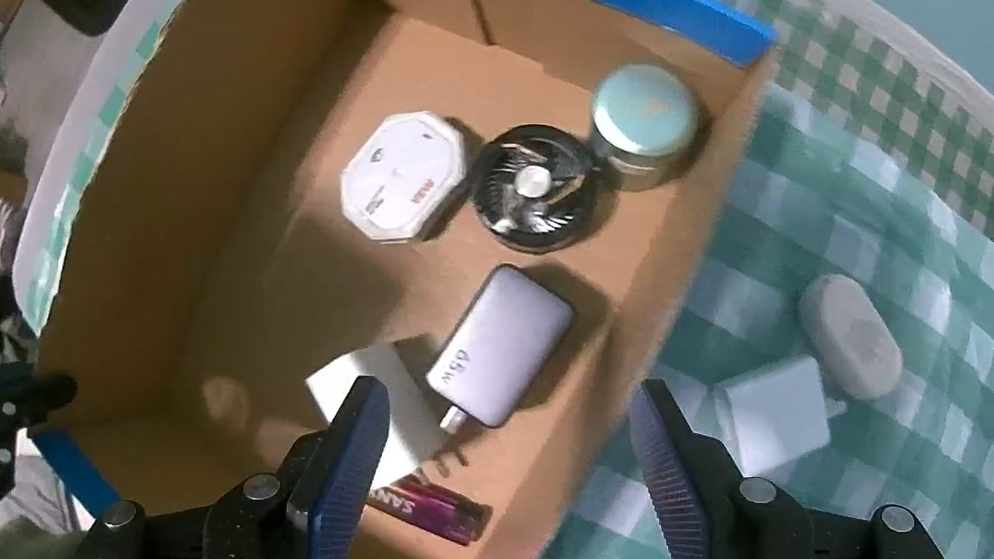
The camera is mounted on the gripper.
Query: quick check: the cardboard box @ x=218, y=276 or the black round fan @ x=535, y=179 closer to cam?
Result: The black round fan.
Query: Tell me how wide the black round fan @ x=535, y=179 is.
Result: Approximately 5.8 centimetres.
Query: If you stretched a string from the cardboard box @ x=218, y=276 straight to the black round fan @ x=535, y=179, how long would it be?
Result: Approximately 19.7 centimetres.
